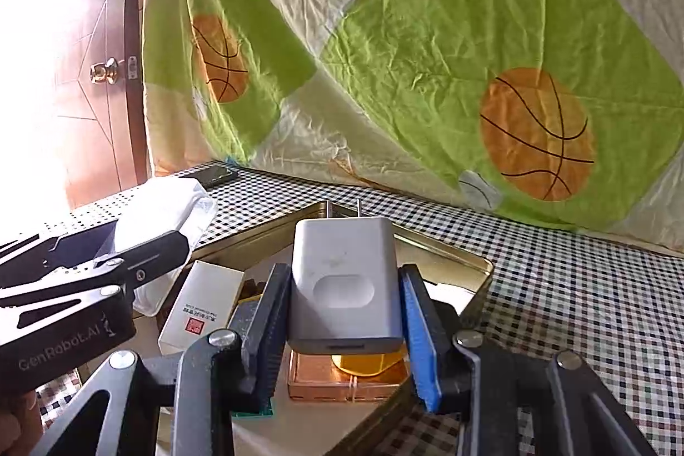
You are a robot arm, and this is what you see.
object width the white charger located at (346, 297): 3.5cm
the white charger located at (346, 297) distance from lens: 10.5cm
